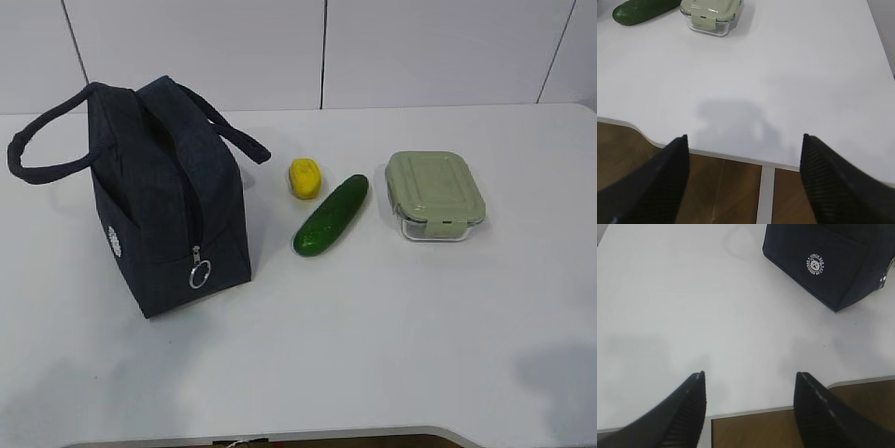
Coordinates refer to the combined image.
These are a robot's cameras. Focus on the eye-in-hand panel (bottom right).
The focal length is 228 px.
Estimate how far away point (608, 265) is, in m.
0.491
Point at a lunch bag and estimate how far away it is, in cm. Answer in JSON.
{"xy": [830, 261], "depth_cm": 33.3}
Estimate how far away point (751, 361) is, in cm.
32.8
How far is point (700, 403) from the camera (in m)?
0.107
